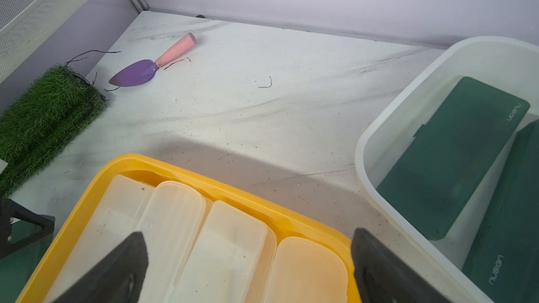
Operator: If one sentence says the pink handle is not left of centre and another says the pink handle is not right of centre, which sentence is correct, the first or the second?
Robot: the second
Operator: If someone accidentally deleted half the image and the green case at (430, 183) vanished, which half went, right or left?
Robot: right
